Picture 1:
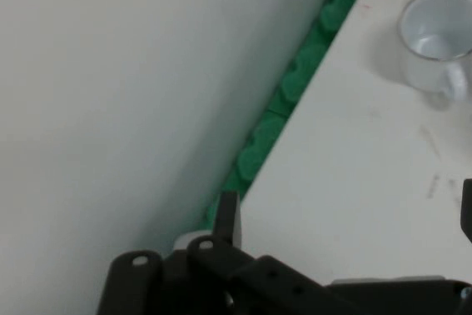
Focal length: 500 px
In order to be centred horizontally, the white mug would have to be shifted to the left.
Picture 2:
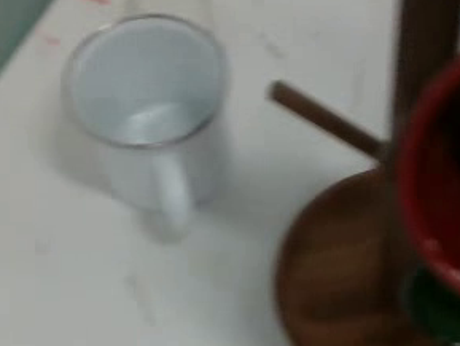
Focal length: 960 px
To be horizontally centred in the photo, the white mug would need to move right.
